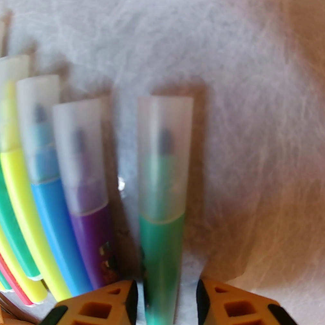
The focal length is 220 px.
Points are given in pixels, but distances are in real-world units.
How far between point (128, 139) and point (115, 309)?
5.9cm

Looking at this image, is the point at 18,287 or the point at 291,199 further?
the point at 18,287

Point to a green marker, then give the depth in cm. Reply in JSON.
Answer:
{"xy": [161, 249], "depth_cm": 6.2}

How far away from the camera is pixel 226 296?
2.67 inches

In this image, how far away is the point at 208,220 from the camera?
3.00 inches

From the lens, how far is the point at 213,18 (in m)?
0.05

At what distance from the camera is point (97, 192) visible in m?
0.07

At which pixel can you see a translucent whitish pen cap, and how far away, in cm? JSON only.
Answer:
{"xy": [79, 152], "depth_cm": 6.3}

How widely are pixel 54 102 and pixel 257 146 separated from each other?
0.228 ft

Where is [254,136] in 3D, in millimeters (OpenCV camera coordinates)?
(29, -9, 64)

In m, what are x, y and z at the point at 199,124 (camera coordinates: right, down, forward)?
(0.012, -0.012, 0.066)

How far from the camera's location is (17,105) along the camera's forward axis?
63 mm

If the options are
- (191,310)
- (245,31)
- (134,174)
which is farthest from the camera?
(191,310)

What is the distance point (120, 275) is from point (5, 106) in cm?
9.1

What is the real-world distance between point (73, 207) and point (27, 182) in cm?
2.3

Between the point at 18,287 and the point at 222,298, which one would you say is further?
the point at 18,287

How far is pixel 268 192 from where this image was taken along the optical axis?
6.9cm

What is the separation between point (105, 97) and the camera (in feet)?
0.22

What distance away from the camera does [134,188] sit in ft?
0.25
